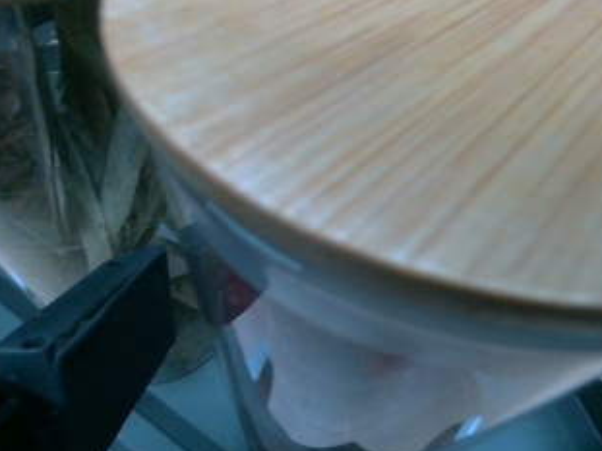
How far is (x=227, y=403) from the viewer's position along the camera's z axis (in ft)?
0.537

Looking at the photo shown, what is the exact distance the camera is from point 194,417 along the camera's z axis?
0.522 feet

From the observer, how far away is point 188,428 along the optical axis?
0.156m

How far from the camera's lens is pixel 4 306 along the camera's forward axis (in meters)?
0.165

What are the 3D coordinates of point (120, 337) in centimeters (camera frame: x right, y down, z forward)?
(-3.0, 1.9, 7.2)

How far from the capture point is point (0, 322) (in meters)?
0.161

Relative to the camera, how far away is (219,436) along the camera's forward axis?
0.156m

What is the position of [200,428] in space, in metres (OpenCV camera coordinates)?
(-0.037, 0.075, 0.157)

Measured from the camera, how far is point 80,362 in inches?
2.45

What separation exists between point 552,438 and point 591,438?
1.6 cm

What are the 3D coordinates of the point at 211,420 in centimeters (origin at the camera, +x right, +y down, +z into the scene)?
(-3.3, 7.3, 15.9)

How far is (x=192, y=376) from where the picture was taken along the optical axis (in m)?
0.168

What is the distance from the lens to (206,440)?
6.09 inches
